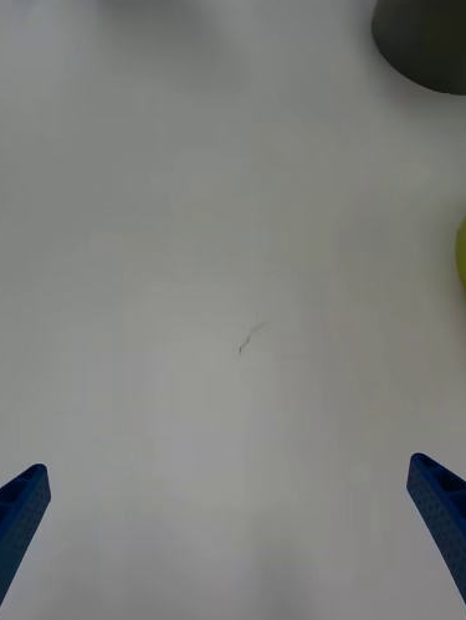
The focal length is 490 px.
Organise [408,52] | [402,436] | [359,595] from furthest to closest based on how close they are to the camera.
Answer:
1. [408,52]
2. [402,436]
3. [359,595]

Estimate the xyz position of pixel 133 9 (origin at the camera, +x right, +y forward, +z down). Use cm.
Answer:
(-9.8, 49.2, -29.7)

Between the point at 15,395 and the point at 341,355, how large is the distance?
0.760 ft

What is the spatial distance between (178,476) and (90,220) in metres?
0.208

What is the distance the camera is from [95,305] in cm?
35.7

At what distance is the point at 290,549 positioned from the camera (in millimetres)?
302

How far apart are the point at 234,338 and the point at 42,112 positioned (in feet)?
0.856

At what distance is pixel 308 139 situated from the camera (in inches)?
17.86

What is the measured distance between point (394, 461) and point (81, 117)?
37.7 cm

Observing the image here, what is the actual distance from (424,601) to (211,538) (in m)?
0.142

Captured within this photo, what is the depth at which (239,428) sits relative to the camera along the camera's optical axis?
33.2 cm

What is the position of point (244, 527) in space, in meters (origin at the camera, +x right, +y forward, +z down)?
(0.007, 0.304, 0.139)

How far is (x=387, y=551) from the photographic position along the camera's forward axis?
0.311 m

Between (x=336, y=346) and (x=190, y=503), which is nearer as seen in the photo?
(x=190, y=503)

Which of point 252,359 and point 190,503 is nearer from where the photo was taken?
point 190,503

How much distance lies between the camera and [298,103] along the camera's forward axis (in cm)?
47.0

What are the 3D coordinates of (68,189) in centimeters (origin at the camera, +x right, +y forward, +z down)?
(-13.2, 39.6, -9.7)

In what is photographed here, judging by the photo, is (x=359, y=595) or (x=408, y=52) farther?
(x=408, y=52)

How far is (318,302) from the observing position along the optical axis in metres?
0.383

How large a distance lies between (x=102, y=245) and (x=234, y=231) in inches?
4.12

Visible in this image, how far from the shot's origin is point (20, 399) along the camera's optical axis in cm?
31.9

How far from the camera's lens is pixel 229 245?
15.50 inches

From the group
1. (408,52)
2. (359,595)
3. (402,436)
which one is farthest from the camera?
(408,52)
